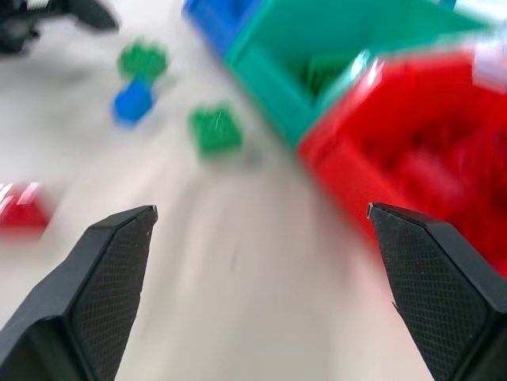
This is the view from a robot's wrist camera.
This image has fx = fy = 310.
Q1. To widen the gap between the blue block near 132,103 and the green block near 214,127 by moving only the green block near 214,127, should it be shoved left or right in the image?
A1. right

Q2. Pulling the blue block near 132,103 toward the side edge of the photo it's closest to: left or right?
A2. left

